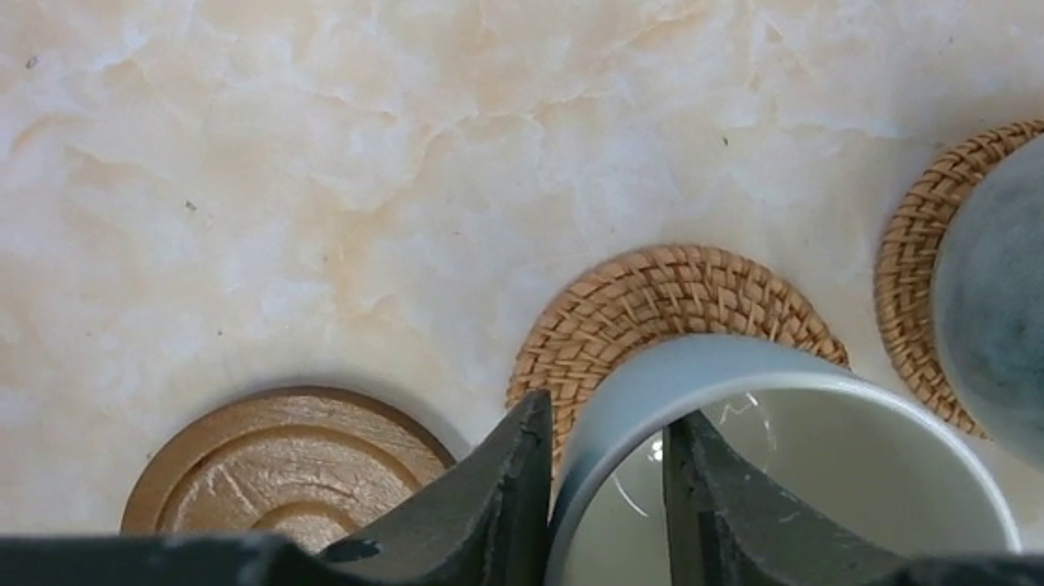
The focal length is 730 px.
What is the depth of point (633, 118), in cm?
21.4
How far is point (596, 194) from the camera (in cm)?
21.6
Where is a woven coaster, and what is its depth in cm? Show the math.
Pixel: (659, 293)
Edges: (508, 388), (792, 289)
Size in the image = sqrt((792 - 508)^2 + (388 - 289)^2) = 301 px
True size ≈ 9.1 cm
Depth = focal length * true size / size in the image = 730 * 9.1 / 301 = 22.1 cm
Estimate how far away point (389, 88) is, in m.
0.21
